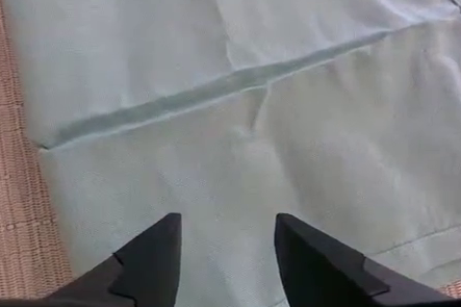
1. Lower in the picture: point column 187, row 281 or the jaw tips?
point column 187, row 281
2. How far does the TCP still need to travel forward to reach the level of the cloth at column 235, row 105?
2.7 in
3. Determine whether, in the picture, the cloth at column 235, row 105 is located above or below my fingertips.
above
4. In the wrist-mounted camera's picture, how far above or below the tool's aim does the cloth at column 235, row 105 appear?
1.2 in up
